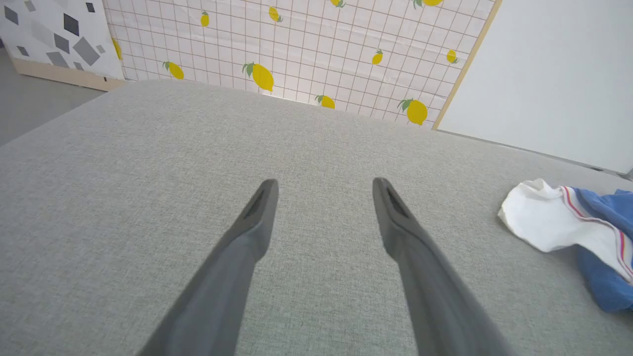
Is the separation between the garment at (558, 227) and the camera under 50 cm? yes
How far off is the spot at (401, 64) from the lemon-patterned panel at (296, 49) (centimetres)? roughly 35.7 cm
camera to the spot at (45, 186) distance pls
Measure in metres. It's about 0.197 m away.
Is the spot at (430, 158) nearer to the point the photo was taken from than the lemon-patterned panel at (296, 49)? yes
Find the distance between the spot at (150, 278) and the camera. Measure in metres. It's about 0.156 m away.
